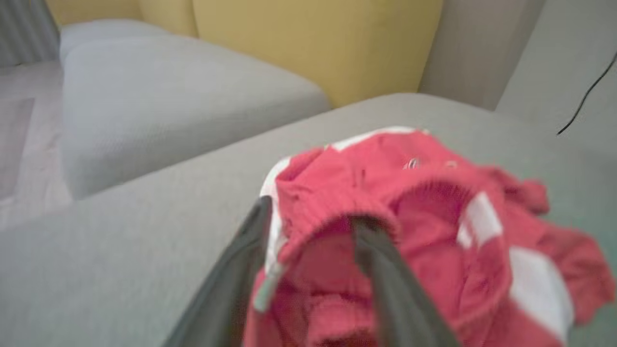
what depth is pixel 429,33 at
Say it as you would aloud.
sixty-four centimetres
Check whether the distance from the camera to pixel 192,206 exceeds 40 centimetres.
no
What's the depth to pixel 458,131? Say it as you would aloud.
thirty-three centimetres
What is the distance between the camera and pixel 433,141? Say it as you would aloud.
twenty-four centimetres
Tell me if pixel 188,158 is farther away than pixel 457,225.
yes
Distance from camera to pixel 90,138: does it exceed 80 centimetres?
no
